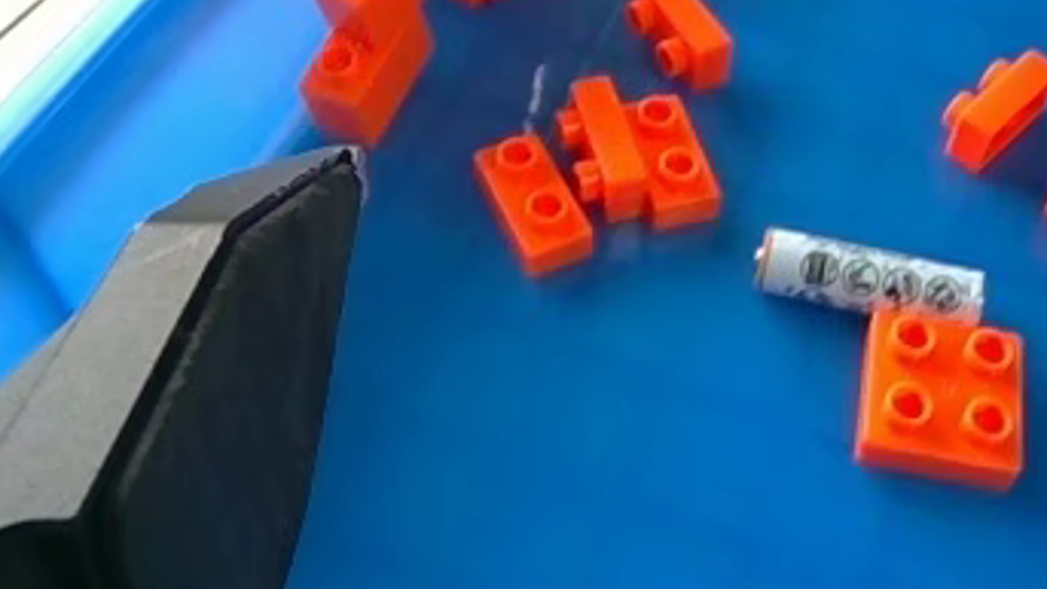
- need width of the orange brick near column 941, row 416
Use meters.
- 0.030 meters.
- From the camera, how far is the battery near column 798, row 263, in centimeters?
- 24.7 centimeters.
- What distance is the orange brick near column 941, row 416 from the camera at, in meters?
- 0.228 meters.
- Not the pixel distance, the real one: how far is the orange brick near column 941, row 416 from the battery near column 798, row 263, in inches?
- 1.6 inches.
